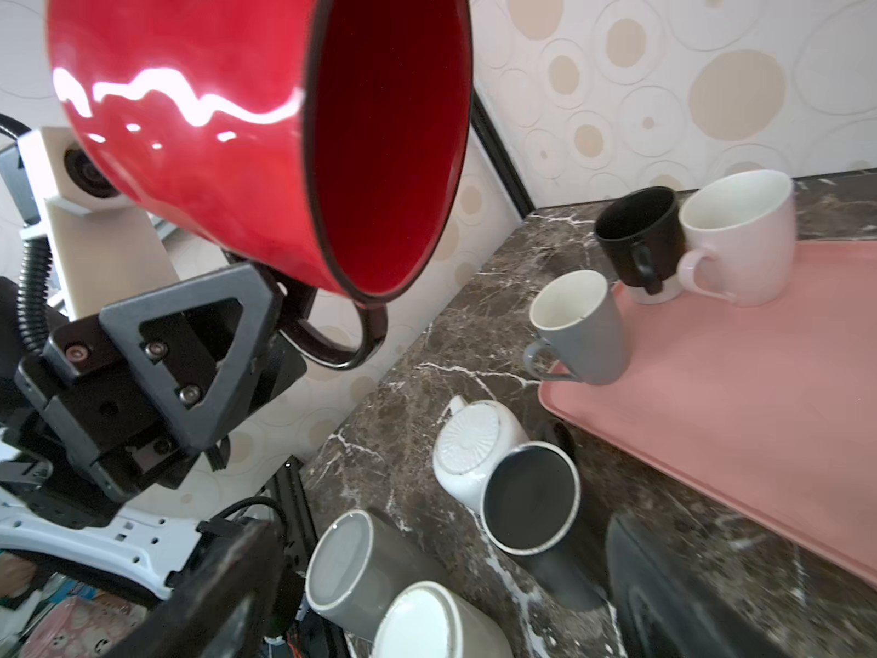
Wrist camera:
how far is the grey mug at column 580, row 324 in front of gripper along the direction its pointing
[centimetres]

24.7

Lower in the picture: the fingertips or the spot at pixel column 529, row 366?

the fingertips

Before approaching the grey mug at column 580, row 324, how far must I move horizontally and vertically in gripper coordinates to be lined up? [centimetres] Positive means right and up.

12.8, -6.4

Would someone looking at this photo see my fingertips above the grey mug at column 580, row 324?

no

